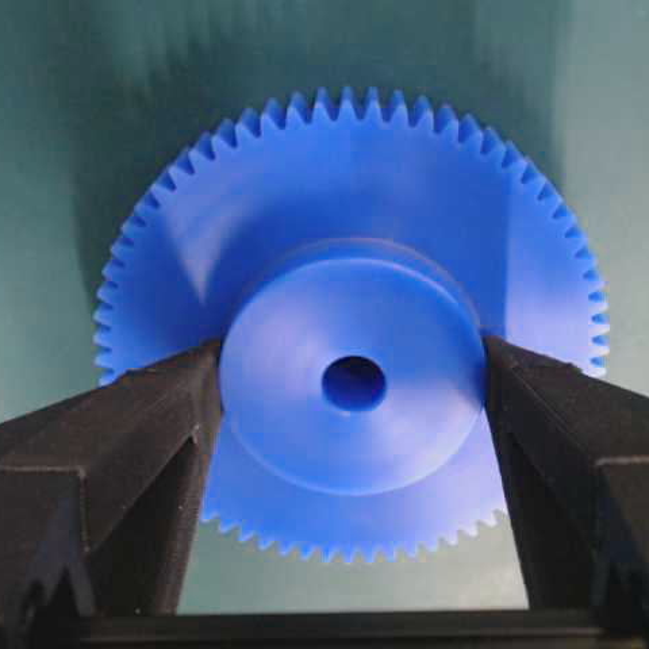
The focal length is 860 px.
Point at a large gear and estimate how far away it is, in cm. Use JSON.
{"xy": [349, 237], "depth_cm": 16.2}
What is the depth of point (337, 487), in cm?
17.3
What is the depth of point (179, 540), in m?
0.139
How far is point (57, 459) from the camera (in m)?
0.104
